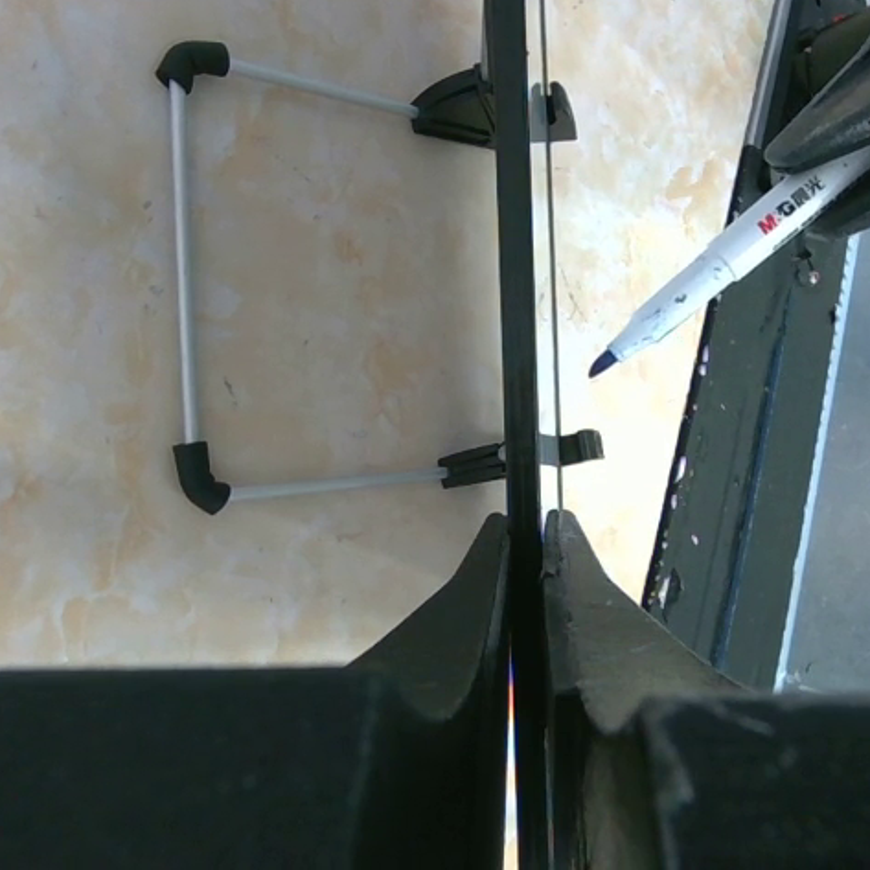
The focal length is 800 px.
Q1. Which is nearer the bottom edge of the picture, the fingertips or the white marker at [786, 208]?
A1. the fingertips

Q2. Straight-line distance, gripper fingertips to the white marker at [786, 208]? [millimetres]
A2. 82 millimetres

